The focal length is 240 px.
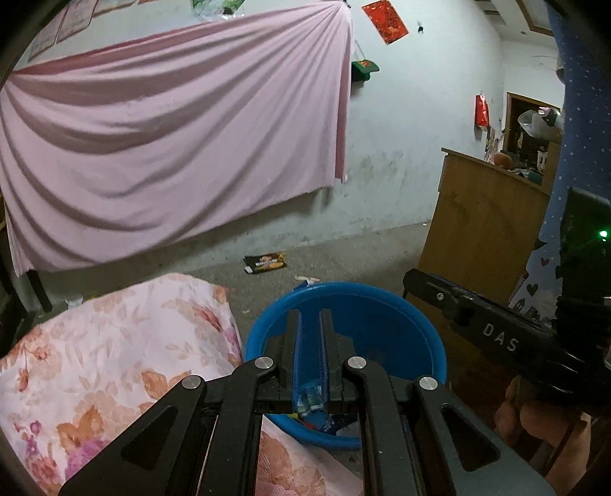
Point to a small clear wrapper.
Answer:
[310,399]

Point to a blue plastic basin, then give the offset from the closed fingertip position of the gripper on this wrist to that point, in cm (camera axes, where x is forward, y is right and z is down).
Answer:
(382,316), offset (24.9, 13.0, 6.9)

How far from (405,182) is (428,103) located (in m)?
0.69

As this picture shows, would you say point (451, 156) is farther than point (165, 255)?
No

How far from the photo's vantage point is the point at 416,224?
1.91 meters

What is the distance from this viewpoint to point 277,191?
1087 mm

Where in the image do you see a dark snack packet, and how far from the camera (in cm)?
[265, 263], 125.3 cm

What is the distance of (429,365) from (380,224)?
152.3 centimetres

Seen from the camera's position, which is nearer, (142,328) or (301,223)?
(142,328)

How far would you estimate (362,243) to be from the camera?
5.027 feet

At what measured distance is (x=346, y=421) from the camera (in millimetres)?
390

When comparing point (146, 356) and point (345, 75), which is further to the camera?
point (345, 75)

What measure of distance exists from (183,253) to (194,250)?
0.199 ft

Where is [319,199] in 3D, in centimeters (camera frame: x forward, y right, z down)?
(132.3, 7.6, -32.7)

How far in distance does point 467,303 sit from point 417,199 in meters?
1.94

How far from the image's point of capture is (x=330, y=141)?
3.491 ft

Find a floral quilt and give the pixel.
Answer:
[114,362]

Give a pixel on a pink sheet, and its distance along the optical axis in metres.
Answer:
(172, 145), 0.766 metres

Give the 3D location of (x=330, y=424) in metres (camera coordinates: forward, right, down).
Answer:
(0.393, 0.049, 0.346)

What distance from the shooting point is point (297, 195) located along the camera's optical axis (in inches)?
45.31

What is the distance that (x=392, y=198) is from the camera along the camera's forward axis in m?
1.62

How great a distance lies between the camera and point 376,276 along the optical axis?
4.047 feet
